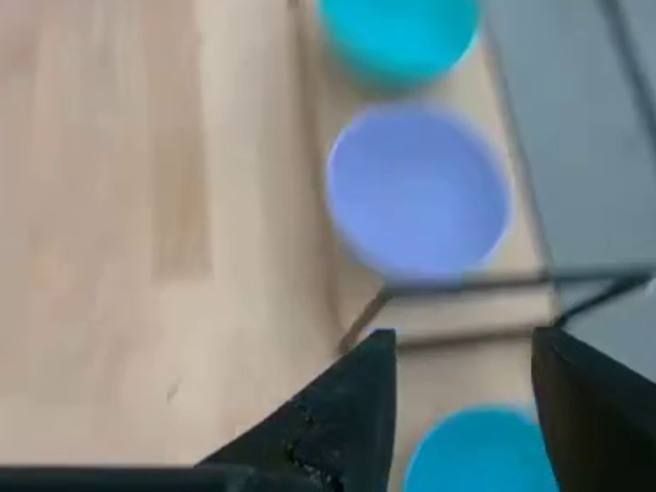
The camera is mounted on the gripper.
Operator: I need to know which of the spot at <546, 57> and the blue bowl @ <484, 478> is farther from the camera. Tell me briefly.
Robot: the spot at <546, 57>
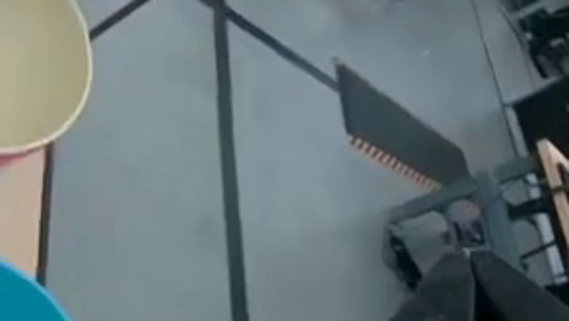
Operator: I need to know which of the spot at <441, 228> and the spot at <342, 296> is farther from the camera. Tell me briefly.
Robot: the spot at <441, 228>
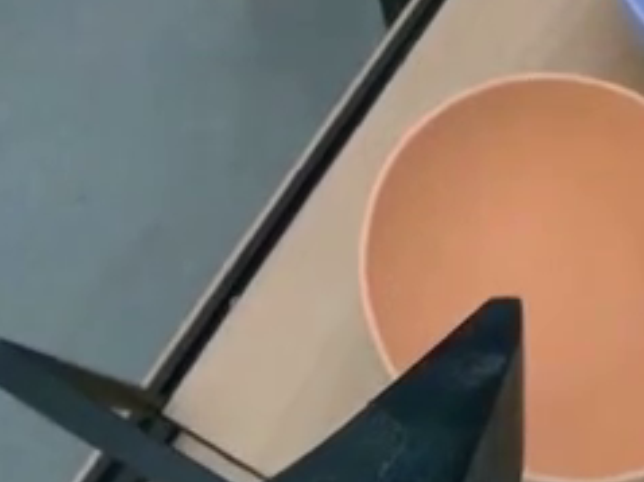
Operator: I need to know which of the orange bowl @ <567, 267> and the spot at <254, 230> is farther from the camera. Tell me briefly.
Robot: the spot at <254, 230>
